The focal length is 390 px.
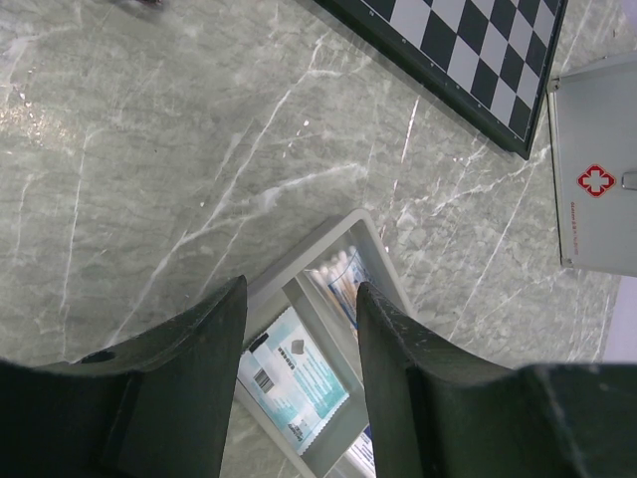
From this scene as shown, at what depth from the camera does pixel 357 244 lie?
29.2 centimetres

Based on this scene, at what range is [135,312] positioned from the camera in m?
0.226

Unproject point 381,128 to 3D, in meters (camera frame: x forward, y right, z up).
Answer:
(0.318, 0.053, 0.092)

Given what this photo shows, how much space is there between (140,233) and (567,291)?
22.82 inches

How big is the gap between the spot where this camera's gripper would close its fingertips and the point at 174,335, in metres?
0.066

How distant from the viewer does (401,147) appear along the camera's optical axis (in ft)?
1.097

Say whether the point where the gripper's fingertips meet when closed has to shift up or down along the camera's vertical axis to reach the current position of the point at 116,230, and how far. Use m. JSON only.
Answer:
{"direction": "up", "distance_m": 0.024}

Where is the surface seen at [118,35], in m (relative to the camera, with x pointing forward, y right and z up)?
(0.205, -0.106, 0.110)

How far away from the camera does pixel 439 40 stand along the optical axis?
31.6 centimetres

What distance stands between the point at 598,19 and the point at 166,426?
2.273ft

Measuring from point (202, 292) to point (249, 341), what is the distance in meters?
0.048

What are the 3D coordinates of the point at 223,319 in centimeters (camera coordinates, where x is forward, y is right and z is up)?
(11.1, -2.7, -2.2)

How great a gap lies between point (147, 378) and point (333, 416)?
279 mm

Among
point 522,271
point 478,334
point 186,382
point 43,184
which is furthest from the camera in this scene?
point 522,271

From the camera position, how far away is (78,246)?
205mm

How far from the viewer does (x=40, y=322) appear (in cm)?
19.9

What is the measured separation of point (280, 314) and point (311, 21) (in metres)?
0.207

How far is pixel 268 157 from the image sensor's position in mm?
263

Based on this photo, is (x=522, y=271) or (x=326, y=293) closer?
(x=326, y=293)

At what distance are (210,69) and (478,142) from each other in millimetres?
281

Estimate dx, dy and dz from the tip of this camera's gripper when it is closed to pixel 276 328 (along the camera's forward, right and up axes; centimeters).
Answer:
(12.2, -2.3, -4.3)

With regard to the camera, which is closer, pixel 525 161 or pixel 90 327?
pixel 90 327

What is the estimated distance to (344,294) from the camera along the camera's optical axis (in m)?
0.281

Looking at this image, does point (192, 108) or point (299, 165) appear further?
point (299, 165)

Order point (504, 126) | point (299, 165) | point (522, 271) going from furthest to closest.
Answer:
1. point (522, 271)
2. point (504, 126)
3. point (299, 165)

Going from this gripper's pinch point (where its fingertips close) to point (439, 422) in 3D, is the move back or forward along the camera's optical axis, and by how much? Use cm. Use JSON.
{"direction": "back", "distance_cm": 9.6}

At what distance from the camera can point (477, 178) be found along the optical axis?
0.402 meters
